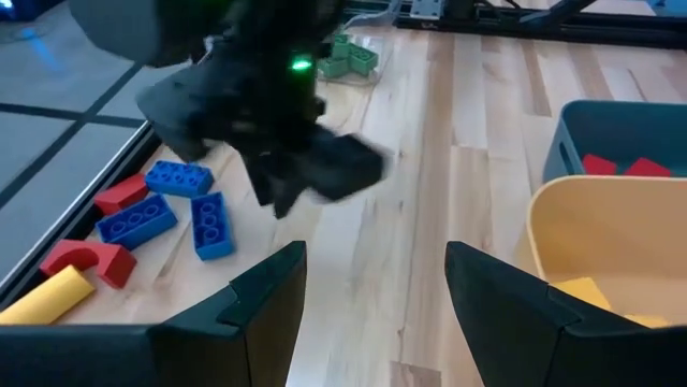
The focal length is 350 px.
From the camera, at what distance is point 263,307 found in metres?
0.07

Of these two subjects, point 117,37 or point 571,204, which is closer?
point 117,37

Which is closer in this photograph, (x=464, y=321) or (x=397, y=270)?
(x=464, y=321)

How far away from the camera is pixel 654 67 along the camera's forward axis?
52.4 cm

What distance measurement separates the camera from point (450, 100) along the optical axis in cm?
48.2

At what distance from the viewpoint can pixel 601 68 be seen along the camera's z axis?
52.7 centimetres

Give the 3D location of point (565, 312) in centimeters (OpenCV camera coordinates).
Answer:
(3.9, 2.1, 6.2)

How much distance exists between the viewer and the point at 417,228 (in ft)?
1.14

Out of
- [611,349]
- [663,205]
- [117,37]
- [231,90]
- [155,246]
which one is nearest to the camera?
[611,349]

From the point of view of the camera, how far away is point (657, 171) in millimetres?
342

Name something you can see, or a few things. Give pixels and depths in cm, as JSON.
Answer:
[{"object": "yellow cylinder", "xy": [46, 296], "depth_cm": 28.1}]

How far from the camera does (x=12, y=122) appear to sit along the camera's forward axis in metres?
1.80

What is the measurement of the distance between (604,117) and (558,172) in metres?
0.09

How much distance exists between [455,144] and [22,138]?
2.20 metres

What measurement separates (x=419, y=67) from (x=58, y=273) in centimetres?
50.9

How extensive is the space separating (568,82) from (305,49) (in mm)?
460

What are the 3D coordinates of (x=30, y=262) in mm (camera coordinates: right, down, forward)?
(-286, 60, 311)

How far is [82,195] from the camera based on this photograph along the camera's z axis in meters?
0.37
